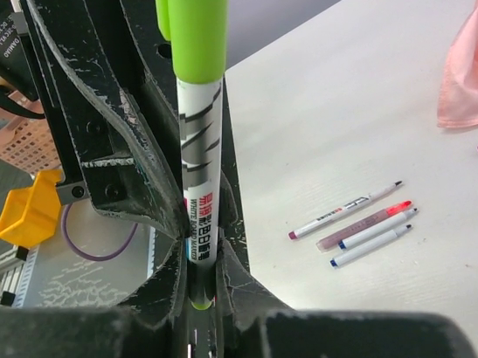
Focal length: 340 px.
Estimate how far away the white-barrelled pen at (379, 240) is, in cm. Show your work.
True span ≈ 8.7 cm
Edges: (331, 264), (410, 226)
Apparent span = √((410 − 331)² + (264 − 226)²) = 88 px
Depth = focal length × true span ÷ apparent span = 340 × 8.7 ÷ 88 = 33.6 cm
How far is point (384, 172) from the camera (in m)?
0.387
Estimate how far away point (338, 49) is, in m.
0.530
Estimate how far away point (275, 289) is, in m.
0.395
